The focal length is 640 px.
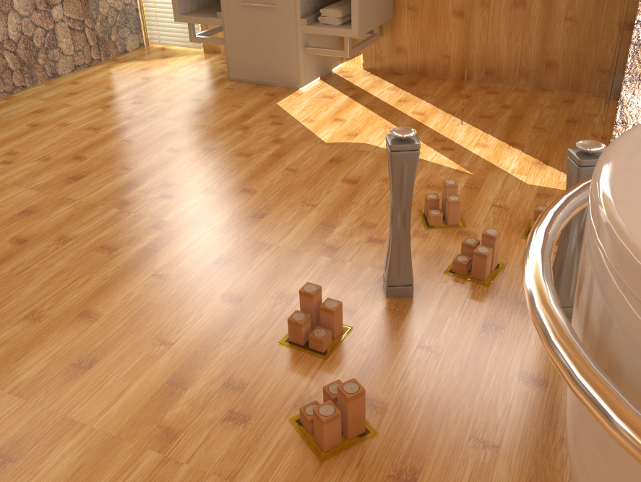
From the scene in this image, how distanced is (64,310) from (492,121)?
2.06 meters

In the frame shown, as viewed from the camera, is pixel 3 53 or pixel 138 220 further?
pixel 3 53

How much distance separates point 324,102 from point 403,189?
1.76 meters

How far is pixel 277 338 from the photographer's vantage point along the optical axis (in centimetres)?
166

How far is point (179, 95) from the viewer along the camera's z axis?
3448mm

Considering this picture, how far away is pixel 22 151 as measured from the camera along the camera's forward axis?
9.27 feet

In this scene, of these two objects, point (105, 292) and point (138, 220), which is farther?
point (138, 220)

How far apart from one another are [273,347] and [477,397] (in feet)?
1.69

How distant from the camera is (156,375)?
5.11 ft

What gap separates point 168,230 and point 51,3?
2214 mm

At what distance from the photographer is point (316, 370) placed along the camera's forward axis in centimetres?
155

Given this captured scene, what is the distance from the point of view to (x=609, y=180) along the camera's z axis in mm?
828

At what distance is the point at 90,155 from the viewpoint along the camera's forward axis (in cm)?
276

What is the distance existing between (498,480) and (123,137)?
7.50 feet

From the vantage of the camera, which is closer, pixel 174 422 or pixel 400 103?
pixel 174 422

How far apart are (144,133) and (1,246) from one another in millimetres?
1024

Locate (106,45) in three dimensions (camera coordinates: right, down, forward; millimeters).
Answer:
(-1356, -1240, 4078)

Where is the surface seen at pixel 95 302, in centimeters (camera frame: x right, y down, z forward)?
(-63, 17, 183)

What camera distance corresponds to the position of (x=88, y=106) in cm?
333

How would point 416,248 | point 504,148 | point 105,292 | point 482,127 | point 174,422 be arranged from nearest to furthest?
point 174,422 → point 105,292 → point 416,248 → point 504,148 → point 482,127

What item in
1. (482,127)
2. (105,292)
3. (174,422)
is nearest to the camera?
(174,422)

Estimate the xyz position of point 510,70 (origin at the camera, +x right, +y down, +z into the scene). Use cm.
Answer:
(86, -77, 285)

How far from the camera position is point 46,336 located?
67.1 inches
